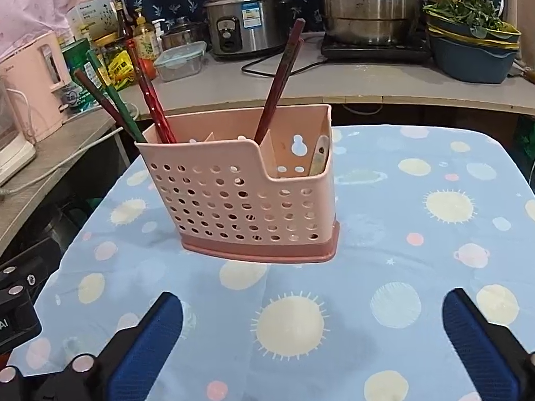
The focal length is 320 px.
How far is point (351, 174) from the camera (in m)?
0.44
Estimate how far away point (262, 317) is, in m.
0.28
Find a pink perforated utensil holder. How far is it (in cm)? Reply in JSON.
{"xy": [238, 198], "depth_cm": 28.3}
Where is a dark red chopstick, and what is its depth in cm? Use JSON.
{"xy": [292, 49], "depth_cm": 23.3}
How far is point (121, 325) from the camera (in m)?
0.28
